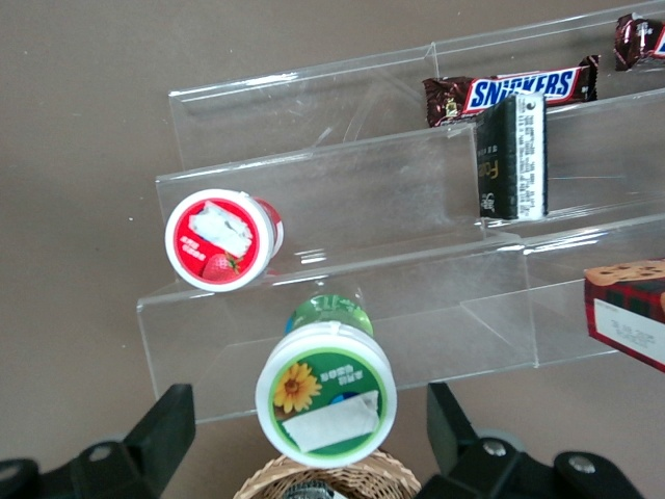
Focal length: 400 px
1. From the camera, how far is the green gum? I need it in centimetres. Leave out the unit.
15
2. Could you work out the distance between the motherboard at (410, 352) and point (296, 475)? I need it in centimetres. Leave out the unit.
no motherboard in view
